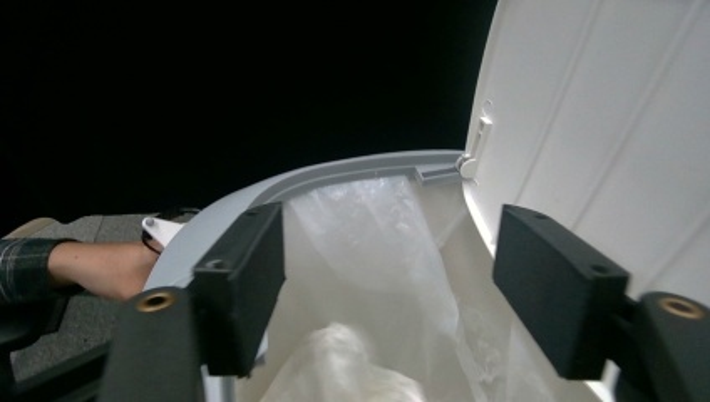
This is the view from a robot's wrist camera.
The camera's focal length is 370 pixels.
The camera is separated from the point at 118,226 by 1297 millimeters.
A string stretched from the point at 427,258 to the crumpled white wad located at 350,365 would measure 81 millimeters.
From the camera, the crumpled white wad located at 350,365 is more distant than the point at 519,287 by 125 millimeters.
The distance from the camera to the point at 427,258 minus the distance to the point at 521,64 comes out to 52 millimeters.
